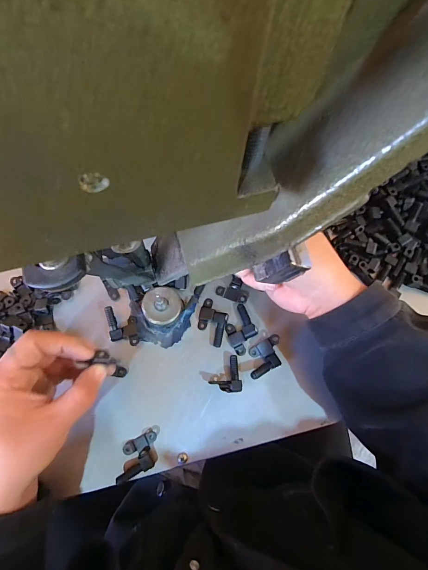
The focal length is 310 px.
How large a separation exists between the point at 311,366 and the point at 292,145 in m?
0.251

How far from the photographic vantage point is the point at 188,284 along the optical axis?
33.2 cm

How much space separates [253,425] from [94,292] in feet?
0.702

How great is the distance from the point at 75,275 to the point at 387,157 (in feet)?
0.385

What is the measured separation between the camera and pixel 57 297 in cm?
32.5

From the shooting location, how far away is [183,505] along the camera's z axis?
36.1 cm

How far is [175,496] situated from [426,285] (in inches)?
15.89

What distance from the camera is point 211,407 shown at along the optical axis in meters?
0.301

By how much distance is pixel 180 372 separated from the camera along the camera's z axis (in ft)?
1.014

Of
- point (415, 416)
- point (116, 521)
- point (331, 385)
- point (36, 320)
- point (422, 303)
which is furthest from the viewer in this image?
point (116, 521)

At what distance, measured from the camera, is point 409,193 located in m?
0.362

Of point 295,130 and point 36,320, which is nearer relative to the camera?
point 295,130

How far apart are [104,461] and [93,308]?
151 mm

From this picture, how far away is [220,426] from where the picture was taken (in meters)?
0.296

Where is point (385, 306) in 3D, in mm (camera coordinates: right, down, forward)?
(133, 18, 246)

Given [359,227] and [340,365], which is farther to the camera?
[359,227]

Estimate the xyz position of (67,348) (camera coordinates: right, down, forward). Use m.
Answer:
(-0.110, 0.048, 0.225)

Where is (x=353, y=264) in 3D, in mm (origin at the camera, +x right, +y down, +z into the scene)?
(150, -20, 343)

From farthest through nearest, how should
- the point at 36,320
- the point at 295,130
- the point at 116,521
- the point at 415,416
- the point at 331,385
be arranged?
1. the point at 116,521
2. the point at 36,320
3. the point at 331,385
4. the point at 415,416
5. the point at 295,130

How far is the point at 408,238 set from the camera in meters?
0.348

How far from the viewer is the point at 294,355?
32.3cm

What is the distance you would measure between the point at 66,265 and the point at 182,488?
0.404m

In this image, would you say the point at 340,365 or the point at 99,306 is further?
the point at 99,306
